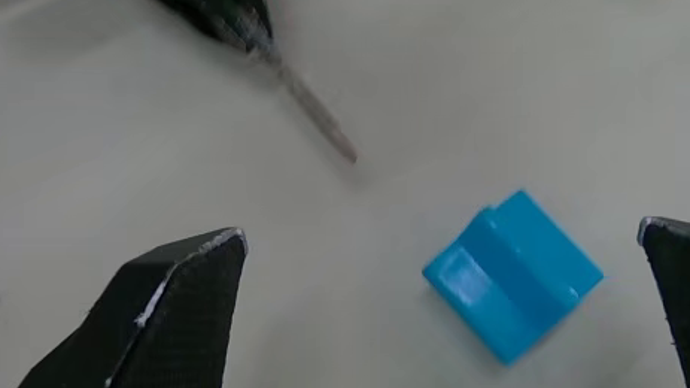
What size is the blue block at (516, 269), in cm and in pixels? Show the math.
Physical size ≈ 3.0 cm
Edge pixels: (463, 318), (560, 230)
Size in the image = √((560 - 463)² + (318 - 230)²) = 131 px
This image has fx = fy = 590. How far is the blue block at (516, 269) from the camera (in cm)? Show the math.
Distance = focal length × physical size / size in the image = 590 × 3.0 / 131 = 13.5 cm
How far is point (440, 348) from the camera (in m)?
0.140
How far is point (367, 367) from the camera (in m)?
0.138
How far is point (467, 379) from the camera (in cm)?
13.8
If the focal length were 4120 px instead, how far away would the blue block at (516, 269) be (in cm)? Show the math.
Distance = focal length × physical size / size in the image = 4120 × 3.0 / 131 = 94.4 cm
